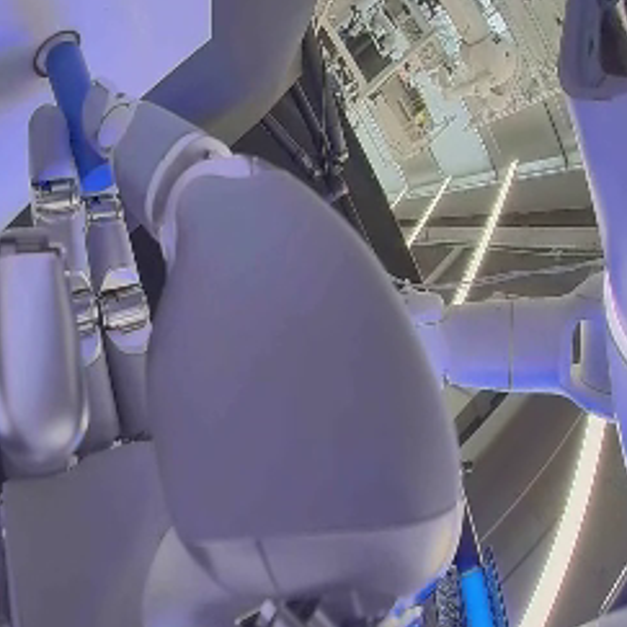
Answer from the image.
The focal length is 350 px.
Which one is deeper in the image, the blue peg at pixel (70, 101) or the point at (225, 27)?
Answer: The point at (225, 27).
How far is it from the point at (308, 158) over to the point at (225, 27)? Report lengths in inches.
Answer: Approximately 18.5 inches.
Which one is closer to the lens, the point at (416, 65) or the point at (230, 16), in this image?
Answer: The point at (230, 16).
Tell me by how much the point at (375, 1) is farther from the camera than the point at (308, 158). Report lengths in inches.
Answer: Approximately 85.7 inches.
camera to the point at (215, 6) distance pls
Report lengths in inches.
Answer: Approximately 6.6 inches.
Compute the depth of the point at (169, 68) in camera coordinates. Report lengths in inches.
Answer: Approximately 7.2 inches.
